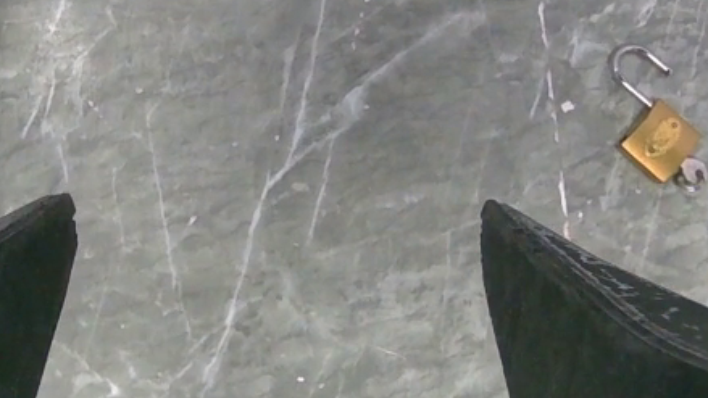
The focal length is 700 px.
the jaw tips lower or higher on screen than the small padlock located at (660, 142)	Lower.
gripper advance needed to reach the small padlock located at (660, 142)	155 mm.
